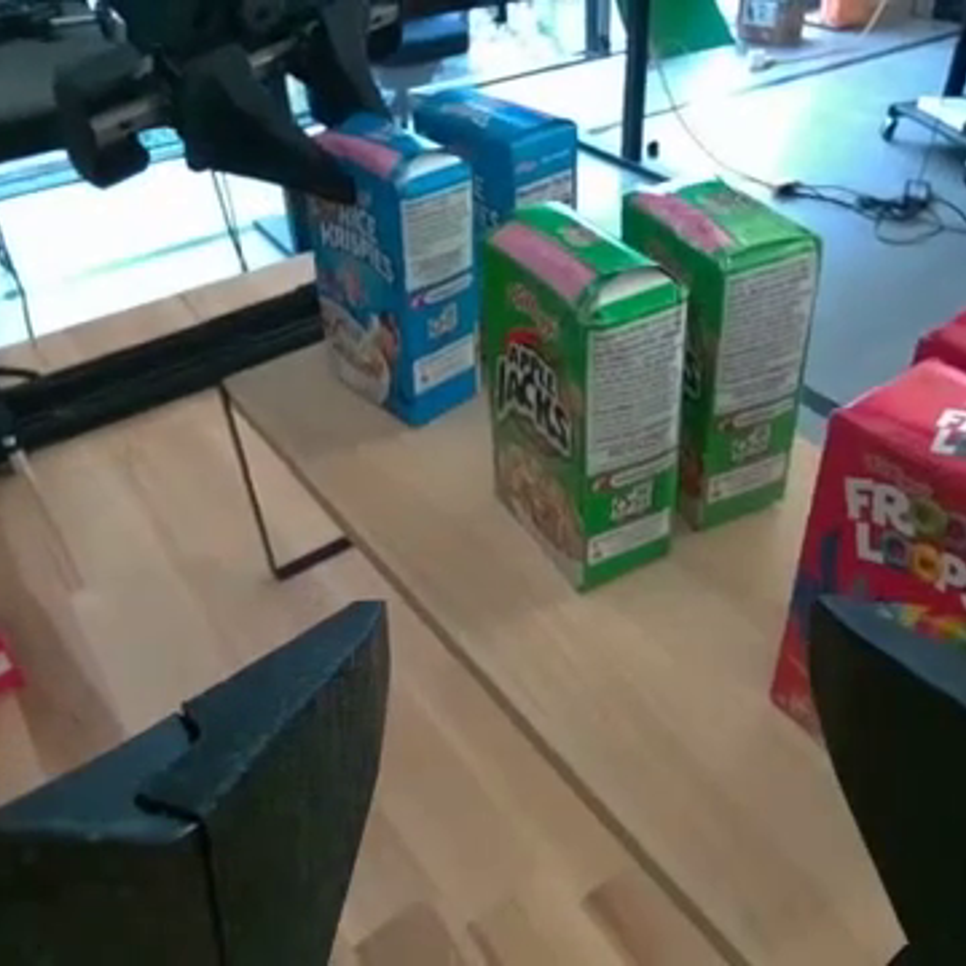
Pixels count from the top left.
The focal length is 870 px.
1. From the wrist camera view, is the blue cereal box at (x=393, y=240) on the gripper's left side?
Yes
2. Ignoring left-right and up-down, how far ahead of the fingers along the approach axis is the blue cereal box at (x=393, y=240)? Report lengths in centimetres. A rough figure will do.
28 cm
